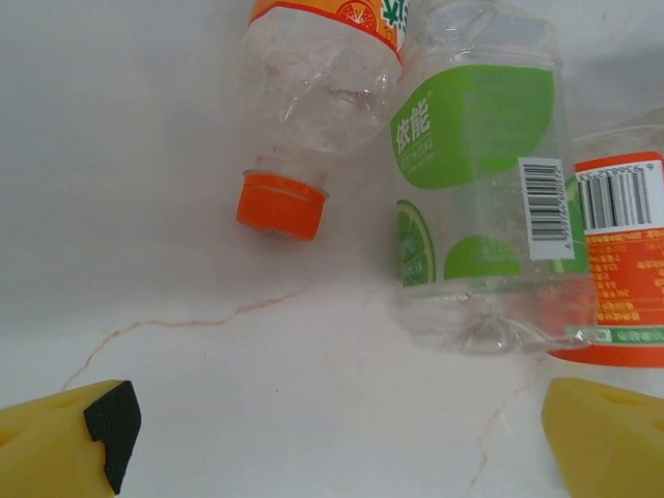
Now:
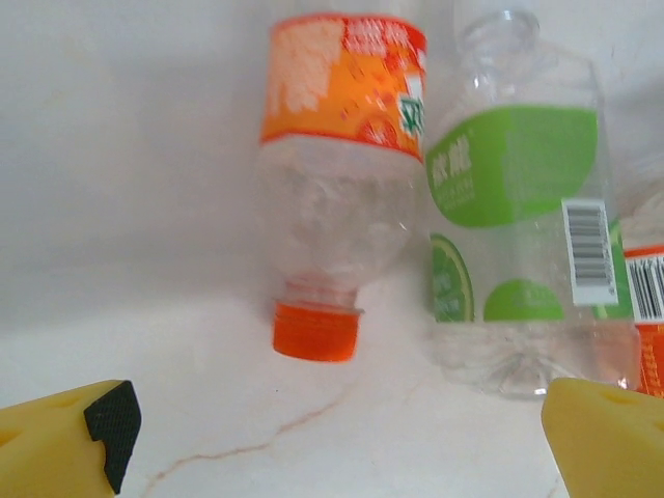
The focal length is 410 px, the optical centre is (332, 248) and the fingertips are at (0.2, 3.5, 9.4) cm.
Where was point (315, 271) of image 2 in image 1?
[288, 142]
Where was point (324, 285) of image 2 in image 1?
[295, 159]
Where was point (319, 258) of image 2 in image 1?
[292, 128]
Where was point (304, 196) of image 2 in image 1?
[283, 63]
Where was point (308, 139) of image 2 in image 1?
[292, 11]
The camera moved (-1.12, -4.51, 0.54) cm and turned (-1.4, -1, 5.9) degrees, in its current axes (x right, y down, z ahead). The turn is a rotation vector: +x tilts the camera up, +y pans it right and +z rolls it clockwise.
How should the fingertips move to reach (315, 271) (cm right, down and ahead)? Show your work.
Match in image 1: (288, 142)
Lens distortion: small
Corrected for the turn = (288, 142) rotated by (1.4, 1, -5.9) degrees = (284, 136)
Parallax in y = 136 - 271 = -135 px
Pixels from centre = 136 - 248 = -112 px
Depth = (focal length * move down - pixels from centre * move ahead) / parallax = (410 * (-4.51) - (-112) * 0.54) / (-135) = (-1849.1 - (-60.48)) / (-135) = -1788.62 / (-135) = 13.2 cm
Right of the camera = (x - centre x) * depth / focal length = (315 - 332) * 13.2 / 410 = -0.5 cm
Down from the camera = (y - centre y) * depth / focal length = (271 - 248) * 13.2 / 410 = 0.7 cm
Offset = (right, down, depth) - fingertips = (-0.5, 0.7, 13.2) - (0.2, 3.5, 9.4) = (-0.7, -2.8, 3.8) cm
Between the fingers? no
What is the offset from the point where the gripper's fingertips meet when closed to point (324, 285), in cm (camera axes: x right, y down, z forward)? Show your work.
Match in image 1: (295, 159)
Lens distortion: small
Corrected for the turn = (295, 159) rotated by (1.4, 1, -5.9) degrees = (293, 153)
Parallax in y = 153 - 285 = -132 px
Pixels from centre = 153 - 248 = -95 px
Depth = (focal length * move down - pixels from centre * move ahead) / parallax = (410 * (-4.51) - (-95) * 0.54) / (-132) = (-1849.1 - (-51.3)) / (-132) = -1797.8 / (-132) = 13.6 cm
Right of the camera = (x - centre x) * depth / focal length = (324 - 332) * 13.6 / 410 = -0.3 cm
Down from the camera = (y - centre y) * depth / focal length = (285 - 248) * 13.6 / 410 = 1.2 cm
Offset = (right, down, depth) - fingertips = (-0.3, 1.2, 13.6) - (0.2, 3.5, 9.4) = (-0.5, -2.3, 4.2) cm
Between the fingers? no
